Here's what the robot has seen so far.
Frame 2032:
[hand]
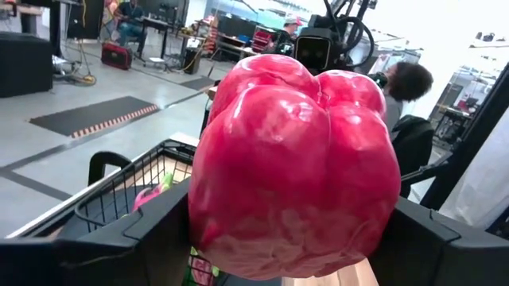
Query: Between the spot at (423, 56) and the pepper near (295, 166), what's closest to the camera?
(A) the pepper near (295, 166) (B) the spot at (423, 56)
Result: (A) the pepper near (295, 166)
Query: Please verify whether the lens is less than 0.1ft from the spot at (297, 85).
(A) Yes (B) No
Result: (B) No
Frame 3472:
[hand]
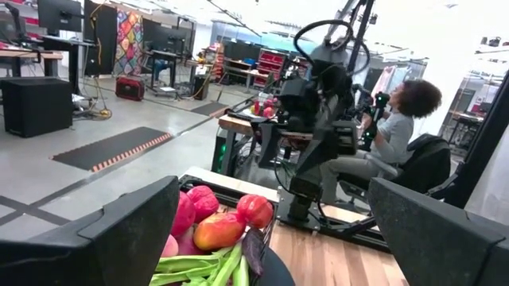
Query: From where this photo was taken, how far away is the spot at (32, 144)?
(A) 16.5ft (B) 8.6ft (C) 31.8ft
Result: (B) 8.6ft
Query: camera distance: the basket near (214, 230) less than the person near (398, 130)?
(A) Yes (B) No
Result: (A) Yes
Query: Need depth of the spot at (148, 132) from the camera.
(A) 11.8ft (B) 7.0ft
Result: (A) 11.8ft
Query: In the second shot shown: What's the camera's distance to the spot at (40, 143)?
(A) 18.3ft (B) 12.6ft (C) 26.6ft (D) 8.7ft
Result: (D) 8.7ft
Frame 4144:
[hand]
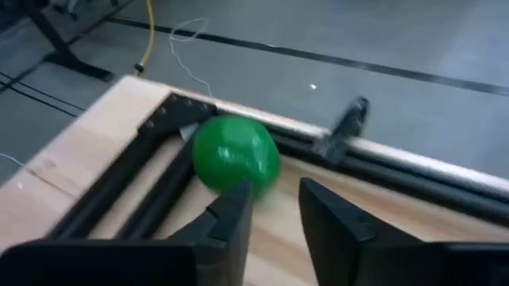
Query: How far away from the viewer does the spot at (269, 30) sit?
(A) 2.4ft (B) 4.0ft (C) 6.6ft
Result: (C) 6.6ft
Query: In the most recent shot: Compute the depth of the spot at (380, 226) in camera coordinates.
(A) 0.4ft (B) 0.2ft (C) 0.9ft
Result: (B) 0.2ft
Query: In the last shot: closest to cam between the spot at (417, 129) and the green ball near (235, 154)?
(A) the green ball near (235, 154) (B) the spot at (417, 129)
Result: (A) the green ball near (235, 154)
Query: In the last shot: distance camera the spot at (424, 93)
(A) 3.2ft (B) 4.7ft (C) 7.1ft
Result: (B) 4.7ft
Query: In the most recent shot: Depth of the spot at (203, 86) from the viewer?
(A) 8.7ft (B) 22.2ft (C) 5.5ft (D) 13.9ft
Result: (C) 5.5ft
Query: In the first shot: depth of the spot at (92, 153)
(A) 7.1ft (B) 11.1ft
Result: (A) 7.1ft
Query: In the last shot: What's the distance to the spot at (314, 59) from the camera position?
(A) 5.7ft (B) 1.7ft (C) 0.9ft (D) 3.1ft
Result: (A) 5.7ft
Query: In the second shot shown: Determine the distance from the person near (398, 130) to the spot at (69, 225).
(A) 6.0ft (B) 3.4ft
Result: (A) 6.0ft
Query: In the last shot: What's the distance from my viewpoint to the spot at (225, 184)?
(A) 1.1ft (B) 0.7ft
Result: (B) 0.7ft
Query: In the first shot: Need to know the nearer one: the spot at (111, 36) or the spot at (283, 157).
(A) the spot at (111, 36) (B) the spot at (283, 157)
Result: (B) the spot at (283, 157)
